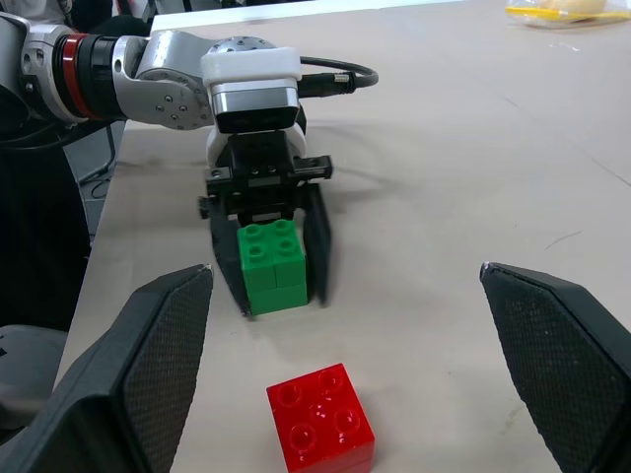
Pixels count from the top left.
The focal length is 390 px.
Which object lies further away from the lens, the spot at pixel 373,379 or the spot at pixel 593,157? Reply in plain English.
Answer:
the spot at pixel 593,157
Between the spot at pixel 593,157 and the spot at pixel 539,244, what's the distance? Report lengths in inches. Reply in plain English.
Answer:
Roughly 5.3 inches.
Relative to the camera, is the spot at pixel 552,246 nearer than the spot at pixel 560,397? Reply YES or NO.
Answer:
NO
